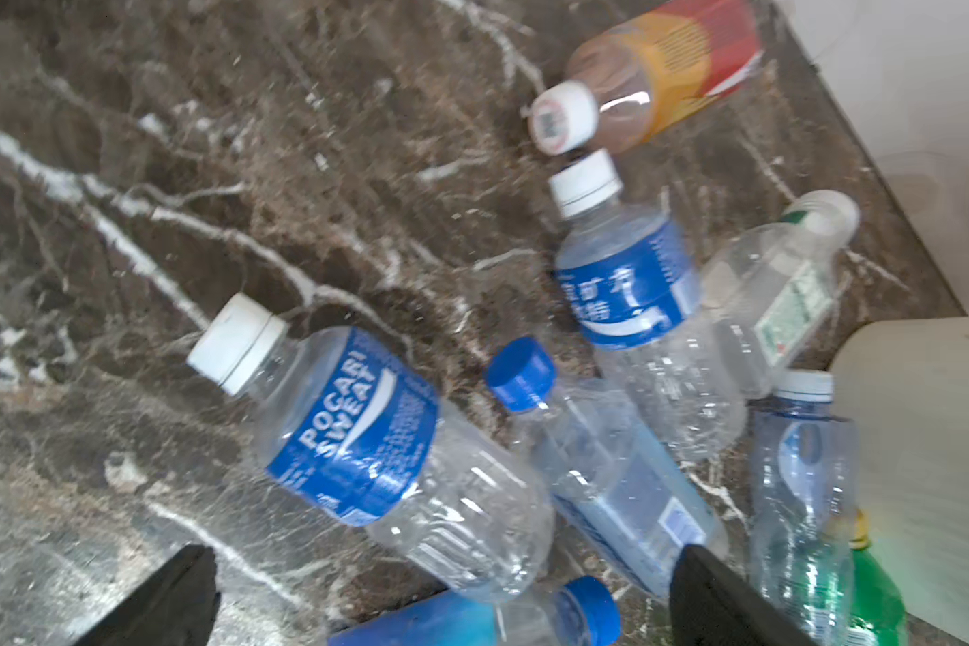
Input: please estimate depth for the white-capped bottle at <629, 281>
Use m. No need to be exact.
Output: 0.22
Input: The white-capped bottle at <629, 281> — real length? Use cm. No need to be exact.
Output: 16
